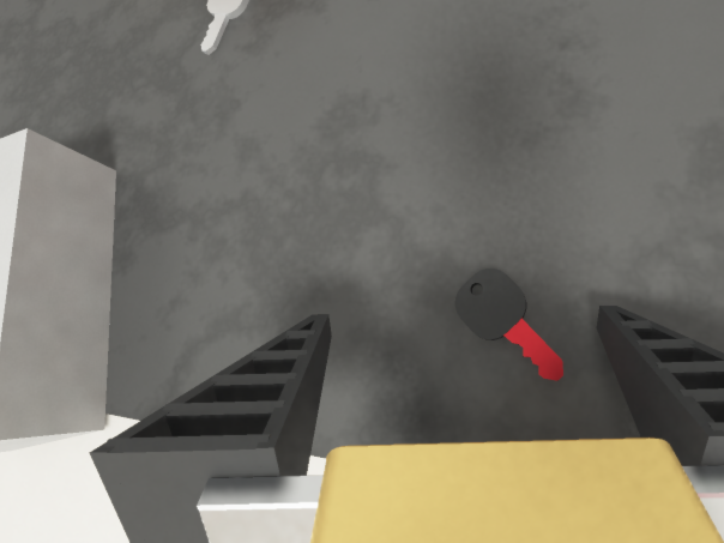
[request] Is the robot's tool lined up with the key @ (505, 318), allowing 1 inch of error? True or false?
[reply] true
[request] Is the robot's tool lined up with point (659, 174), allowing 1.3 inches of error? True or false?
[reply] false
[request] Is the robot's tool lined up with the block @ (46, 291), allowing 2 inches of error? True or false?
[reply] false
